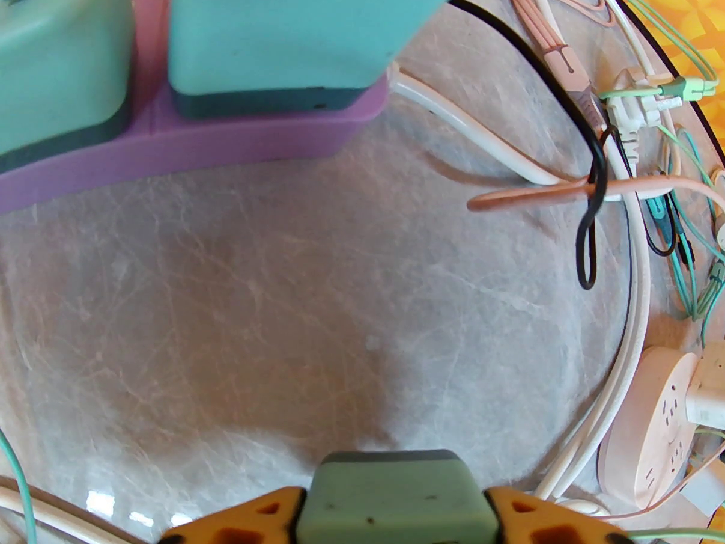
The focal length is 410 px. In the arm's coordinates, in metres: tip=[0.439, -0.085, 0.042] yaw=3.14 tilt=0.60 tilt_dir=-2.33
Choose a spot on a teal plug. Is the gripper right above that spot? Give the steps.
Teal plug: pixel (390, 513)
Going straight down, the gripper lands at: (363, 486)
Gap right in the image ≈ -0.005 m (measured in the arm's xy plane; from this camera angle, the point appears right of the landing spot)
Gap up in the image ≈ 0.006 m (measured in the arm's xy plane; from this camera angle, the point appears below the landing spot)
Image right, in the arm's axes = (cos(yaw), sin(yaw)) = (cos(3.14), sin(3.14)) = (-1.000, 0.002)
Image up, in the arm's axes = (-sin(yaw), cos(yaw)) = (-0.002, -1.000)
Move = gap right × image right + gap up × image up = -0.005 × (-1.000, 0.002) + 0.006 × (-0.002, -1.000) = (0.005, -0.006) m
New position = tip + move = (0.439, -0.085) + (0.005, -0.006) = (0.444, -0.091) m
Length of the move = √(0.005² + (-0.006)²) = 0.008 m
Lined up (within 0.02 m)? 0.008 < 0.02, so yes
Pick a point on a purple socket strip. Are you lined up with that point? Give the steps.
Purple socket strip: pixel (179, 140)
Going straight down, the gripper lands at: (363, 486)
Gap right in the image ≈ -0.041 m
Gap up in the image ≈ 0.080 m
Image right, in the arm's axes = (cos(yaw), sin(yaw)) = (cos(3.14), sin(3.14)) = (-1.000, 0.002)
Image up, in the arm's axes = (-sin(yaw), cos(yaw)) = (-0.002, -1.000)
Move = gap right × image right + gap up × image up = -0.041 × (-1.000, 0.002) + 0.080 × (-0.002, -1.000) = (0.041, -0.080) m
New position = tip + move = (0.439, -0.085) + (0.041, -0.080) = (0.480, -0.165) m
Length of the move = √(0.041² + (-0.080)²) = 0.090 m
Lined up (within 0.02 m)? 0.090 ≥ 0.02, so no
